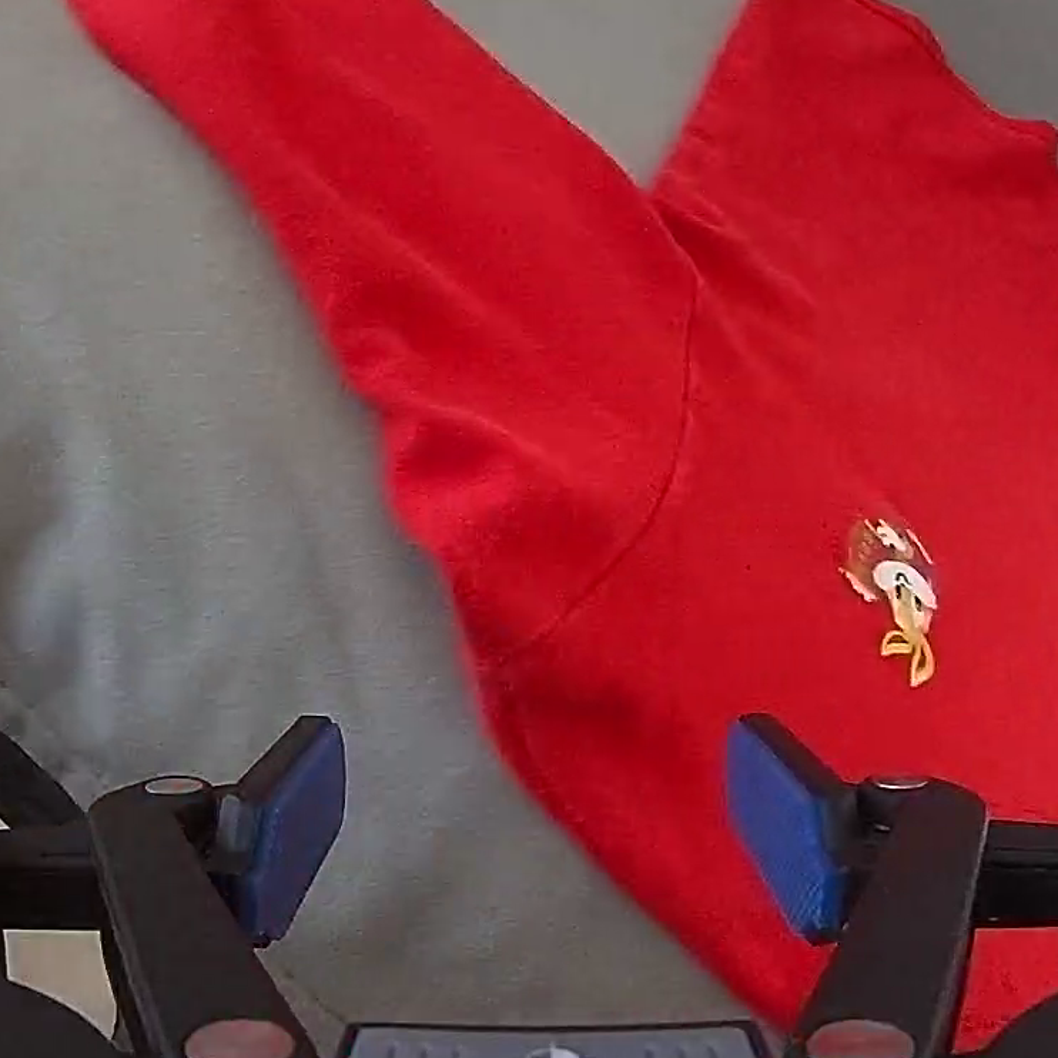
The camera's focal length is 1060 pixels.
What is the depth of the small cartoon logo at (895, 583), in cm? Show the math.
Real size ≈ 4.6 cm
Edges: (866, 519), (936, 672)
Size in pixels = √((936 − 866)² + (672 − 519)²) = 168 px
Distance = focal length × real size / size in pixels = 1060 × 4.6 / 168 = 29.0 cm
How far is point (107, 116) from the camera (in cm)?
20.7
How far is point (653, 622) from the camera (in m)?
0.210
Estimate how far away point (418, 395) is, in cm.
19.9
